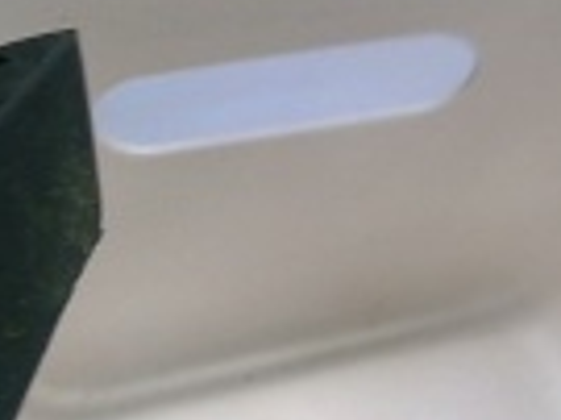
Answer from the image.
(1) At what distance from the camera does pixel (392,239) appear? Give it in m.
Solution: Approximately 0.245 m
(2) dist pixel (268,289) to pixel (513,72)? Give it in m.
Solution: Approximately 0.092 m
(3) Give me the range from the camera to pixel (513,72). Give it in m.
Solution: Approximately 0.202 m
